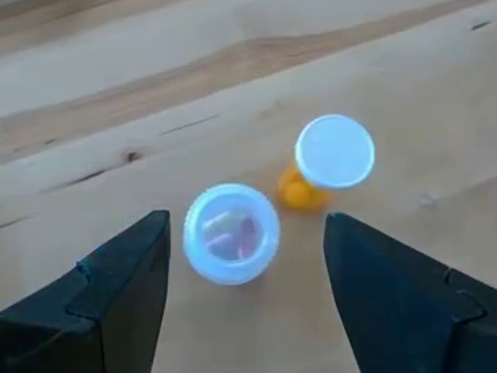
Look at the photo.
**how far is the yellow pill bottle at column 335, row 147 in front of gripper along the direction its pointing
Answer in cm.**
4.4 cm.

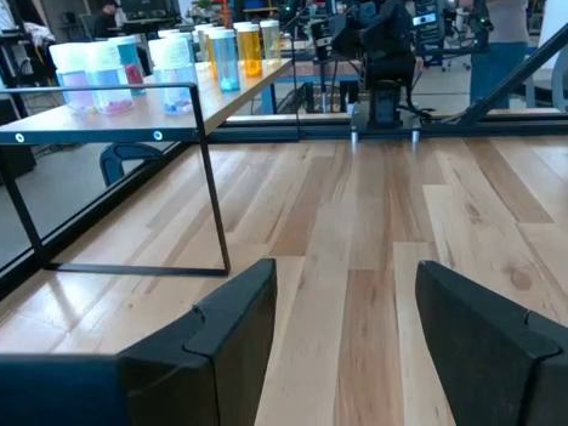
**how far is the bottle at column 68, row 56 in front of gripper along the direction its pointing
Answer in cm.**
28.1 cm.

